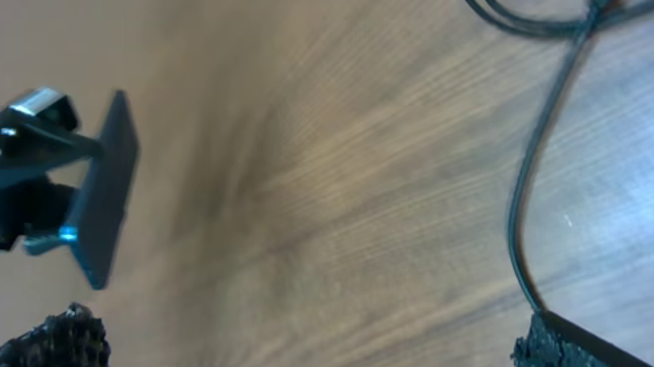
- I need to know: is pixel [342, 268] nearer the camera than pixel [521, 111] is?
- No
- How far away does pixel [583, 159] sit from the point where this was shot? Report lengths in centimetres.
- Pixel [583, 159] sits about 25.7 cm away.
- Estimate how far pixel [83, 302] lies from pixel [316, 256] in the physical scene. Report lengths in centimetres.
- Around 72.3 cm, point to point.
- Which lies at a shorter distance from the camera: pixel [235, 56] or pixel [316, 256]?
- Pixel [316, 256], by the look of it.
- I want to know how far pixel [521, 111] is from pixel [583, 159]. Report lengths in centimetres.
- roughly 5.1 cm
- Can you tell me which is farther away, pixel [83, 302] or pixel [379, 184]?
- Pixel [83, 302] is further away.
